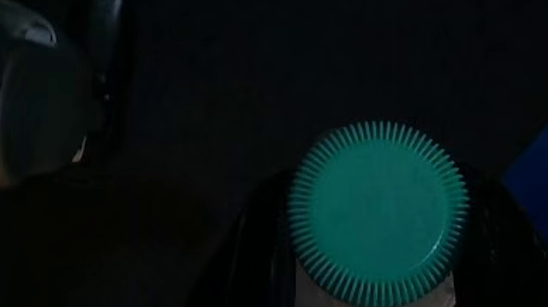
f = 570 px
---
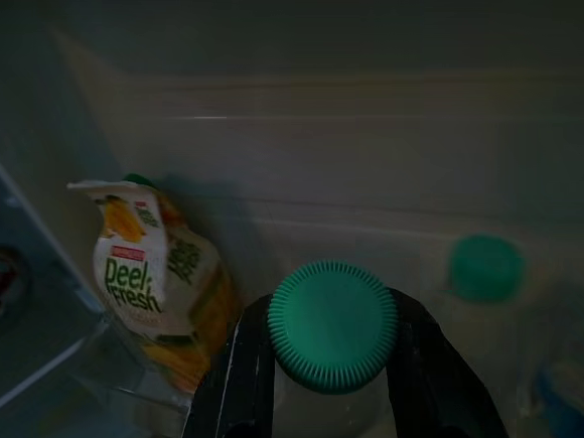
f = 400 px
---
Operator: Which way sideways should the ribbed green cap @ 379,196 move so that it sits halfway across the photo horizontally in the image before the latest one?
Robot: Left.
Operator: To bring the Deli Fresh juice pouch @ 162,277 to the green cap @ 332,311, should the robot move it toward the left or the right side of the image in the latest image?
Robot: Right.
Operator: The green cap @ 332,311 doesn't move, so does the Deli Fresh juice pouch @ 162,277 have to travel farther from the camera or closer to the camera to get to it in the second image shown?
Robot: Closer.
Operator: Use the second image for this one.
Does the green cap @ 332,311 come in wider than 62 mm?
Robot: No.
